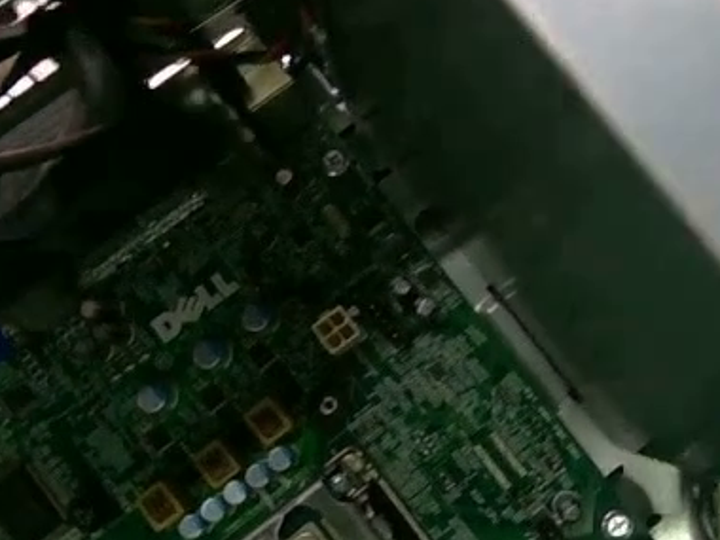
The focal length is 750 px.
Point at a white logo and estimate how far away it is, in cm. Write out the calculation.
Pixel: (216, 290)
Endpoints: (156, 334), (227, 281)
Apparent size = √((227 - 156)² + (334 - 281)²) = 89 px
Actual size ≈ 2.5 cm
Distance = focal length · actual size / apparent size = 750 · 2.5 / 89 = 21.1 cm
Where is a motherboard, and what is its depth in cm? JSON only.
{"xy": [241, 482], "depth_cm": 20.8}
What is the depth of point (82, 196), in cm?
16.2
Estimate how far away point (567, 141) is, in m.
0.092
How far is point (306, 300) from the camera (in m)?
0.217
